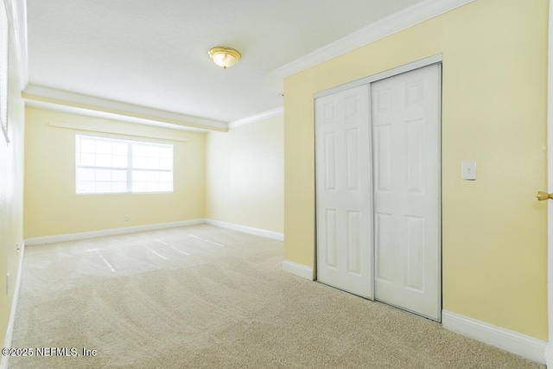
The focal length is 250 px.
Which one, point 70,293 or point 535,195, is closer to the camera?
point 535,195

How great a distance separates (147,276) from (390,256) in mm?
2708

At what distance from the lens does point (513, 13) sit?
169 cm

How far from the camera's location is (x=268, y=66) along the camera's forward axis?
10.2 feet

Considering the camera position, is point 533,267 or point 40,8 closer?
point 533,267

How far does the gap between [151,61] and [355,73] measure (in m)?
2.33

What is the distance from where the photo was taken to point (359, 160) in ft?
8.12

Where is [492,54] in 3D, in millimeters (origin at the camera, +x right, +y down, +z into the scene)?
(1504, -910, 1761)

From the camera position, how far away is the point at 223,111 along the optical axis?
5.05 metres

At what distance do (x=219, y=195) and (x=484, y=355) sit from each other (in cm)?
559

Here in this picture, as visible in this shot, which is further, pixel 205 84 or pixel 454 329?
pixel 205 84

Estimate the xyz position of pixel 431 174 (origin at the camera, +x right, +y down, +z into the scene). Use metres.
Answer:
(1.26, -0.08, 2.05)

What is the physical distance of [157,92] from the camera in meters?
4.02

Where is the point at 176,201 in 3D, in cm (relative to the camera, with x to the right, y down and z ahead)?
(-250, 43, 632)

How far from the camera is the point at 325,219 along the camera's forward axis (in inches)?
109

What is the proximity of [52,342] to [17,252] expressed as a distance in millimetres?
1774

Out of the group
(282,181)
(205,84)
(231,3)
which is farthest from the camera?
(282,181)

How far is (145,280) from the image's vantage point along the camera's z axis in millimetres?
2879

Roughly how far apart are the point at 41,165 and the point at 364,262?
5.53 meters

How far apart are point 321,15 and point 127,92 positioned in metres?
3.32

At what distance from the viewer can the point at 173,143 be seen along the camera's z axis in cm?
627

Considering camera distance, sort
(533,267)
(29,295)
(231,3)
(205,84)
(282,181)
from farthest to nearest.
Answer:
(282,181), (205,84), (29,295), (231,3), (533,267)

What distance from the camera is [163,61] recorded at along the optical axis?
9.76ft
